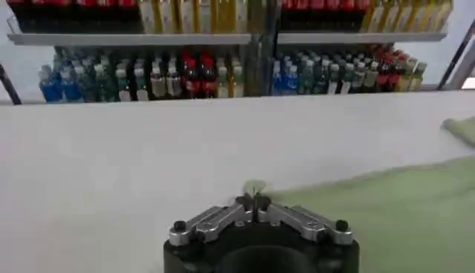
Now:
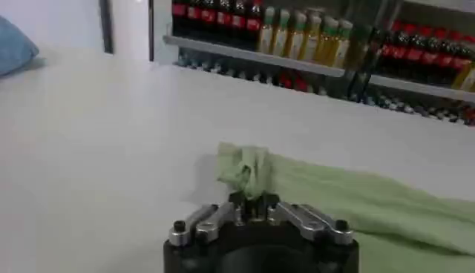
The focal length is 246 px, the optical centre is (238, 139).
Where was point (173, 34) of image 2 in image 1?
[22, 31]
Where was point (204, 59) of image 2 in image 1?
[87, 52]
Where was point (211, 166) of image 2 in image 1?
out of view
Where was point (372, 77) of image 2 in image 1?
[280, 36]
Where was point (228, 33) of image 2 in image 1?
[97, 15]
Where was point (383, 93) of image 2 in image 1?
[299, 49]
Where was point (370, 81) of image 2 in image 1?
[279, 41]
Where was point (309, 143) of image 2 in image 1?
[112, 230]
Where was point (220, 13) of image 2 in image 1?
out of view
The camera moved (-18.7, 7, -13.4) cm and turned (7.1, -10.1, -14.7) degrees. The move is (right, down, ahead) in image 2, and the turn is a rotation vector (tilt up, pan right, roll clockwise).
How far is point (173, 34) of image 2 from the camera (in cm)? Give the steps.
In image 1: (22, 31)
Lens distortion: small
With the camera's turn undone = (22, 31) rotated by (-7.1, 10.1, 14.7) degrees = (121, 38)
Shift in x = 121 − 173 = -52 px
Pixels from centre = 121 − 238 = -117 px
Depth = (focal length × move right − pixels from centre × move ahead) ÷ shift = (246 × (-18.7) − (-117) × (-13.4)) ÷ (-52) = (-4600.2 − 1567.8) ÷ (-52) = -6168 ÷ (-52) = 118.6 cm
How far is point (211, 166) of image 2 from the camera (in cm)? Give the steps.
In image 1: out of view, so can't triangulate
Depth by eye ≈ 26.2 cm
